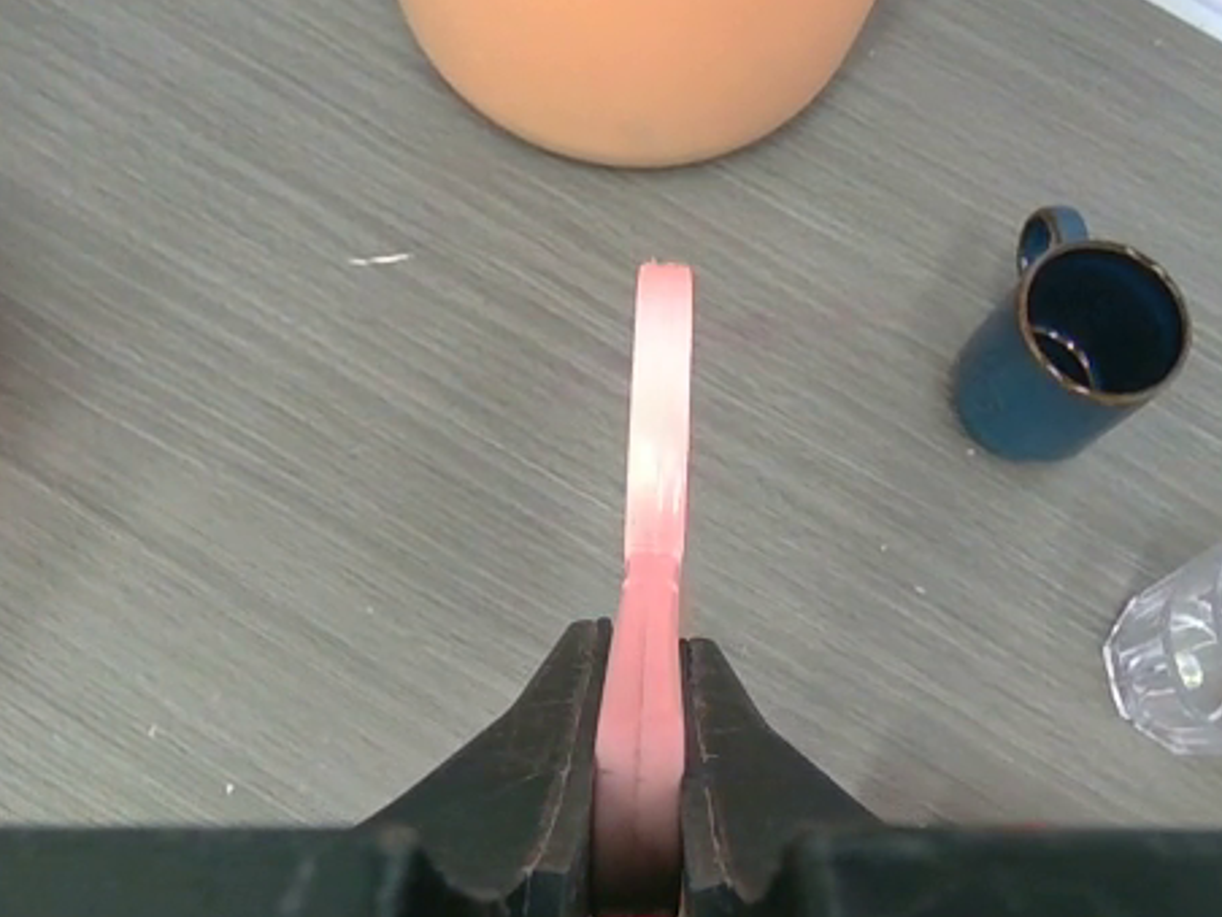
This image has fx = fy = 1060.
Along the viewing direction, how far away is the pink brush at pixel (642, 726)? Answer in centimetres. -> Approximately 10.6 centimetres
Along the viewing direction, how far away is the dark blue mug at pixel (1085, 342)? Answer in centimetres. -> Approximately 41.7 centimetres
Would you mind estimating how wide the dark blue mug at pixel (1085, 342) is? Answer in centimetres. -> Approximately 6.5 centimetres
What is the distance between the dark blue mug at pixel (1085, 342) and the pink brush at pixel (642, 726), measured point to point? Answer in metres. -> Approximately 0.366 metres
